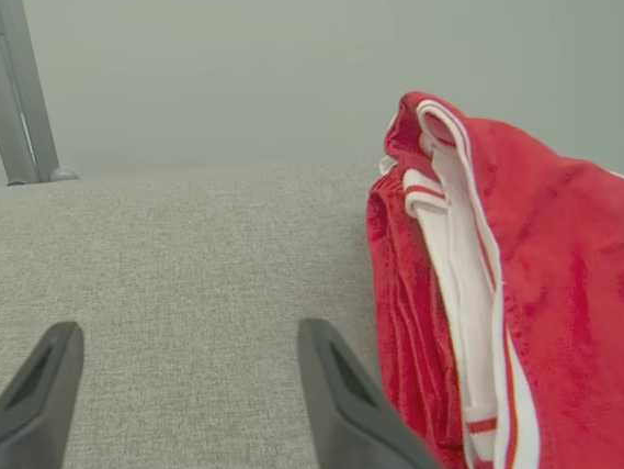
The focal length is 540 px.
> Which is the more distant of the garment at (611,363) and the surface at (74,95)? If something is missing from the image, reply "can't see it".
surface at (74,95)
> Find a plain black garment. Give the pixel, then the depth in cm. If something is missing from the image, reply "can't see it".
can't see it
